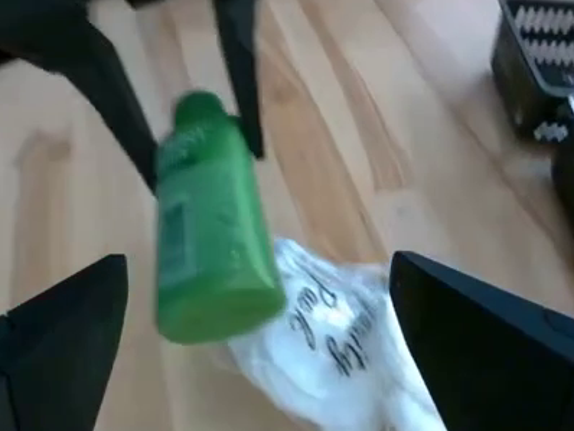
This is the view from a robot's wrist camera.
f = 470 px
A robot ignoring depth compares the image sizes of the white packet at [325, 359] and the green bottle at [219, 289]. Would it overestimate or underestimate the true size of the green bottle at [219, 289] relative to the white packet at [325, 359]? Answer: overestimate
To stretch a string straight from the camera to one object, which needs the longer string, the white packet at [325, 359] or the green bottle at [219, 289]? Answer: the white packet
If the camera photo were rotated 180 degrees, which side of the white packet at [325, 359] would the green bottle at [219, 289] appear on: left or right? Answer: right
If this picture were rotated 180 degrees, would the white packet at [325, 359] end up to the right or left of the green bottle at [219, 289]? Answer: left
